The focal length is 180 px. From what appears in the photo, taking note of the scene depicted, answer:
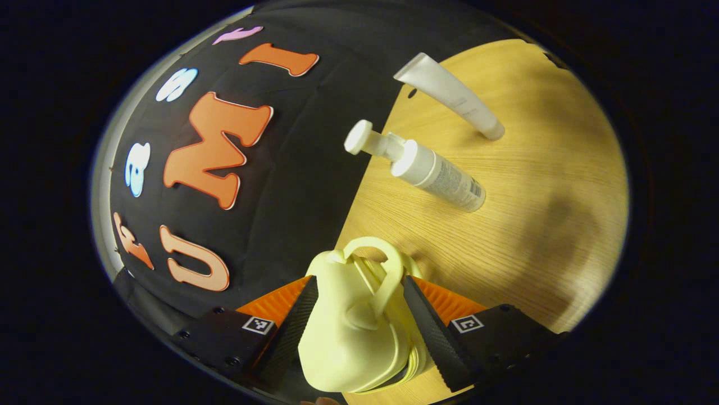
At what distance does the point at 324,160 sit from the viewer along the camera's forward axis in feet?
1.889

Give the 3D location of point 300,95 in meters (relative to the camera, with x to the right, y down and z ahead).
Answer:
(-0.187, -0.401, 0.452)

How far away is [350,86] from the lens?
19.63 inches

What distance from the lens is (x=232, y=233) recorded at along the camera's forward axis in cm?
47.6

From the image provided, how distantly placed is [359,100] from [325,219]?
1.633ft

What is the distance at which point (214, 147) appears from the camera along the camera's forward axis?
405 millimetres

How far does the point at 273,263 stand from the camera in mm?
553

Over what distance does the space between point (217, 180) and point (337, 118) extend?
0.463 meters

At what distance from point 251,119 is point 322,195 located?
0.380m

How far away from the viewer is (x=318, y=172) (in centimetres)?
57.4

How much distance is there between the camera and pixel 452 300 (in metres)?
0.090

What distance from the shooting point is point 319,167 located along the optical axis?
57.4 cm

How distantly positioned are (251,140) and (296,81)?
10.30 inches

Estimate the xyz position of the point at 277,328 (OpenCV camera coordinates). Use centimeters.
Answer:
(-4.0, 6.9, 6.2)

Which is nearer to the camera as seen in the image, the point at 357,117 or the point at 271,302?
the point at 271,302

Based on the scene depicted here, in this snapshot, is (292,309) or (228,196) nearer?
(292,309)
